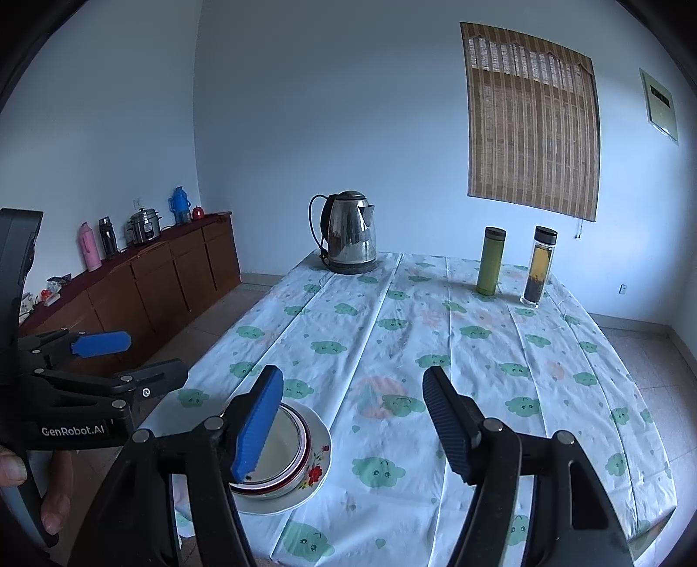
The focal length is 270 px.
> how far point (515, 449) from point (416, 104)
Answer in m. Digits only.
2.11
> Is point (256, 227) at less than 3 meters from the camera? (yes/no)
Yes
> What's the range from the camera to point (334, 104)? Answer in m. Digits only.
1.67
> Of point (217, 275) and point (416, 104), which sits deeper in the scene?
point (217, 275)
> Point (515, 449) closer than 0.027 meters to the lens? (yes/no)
No
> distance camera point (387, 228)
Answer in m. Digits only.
2.05
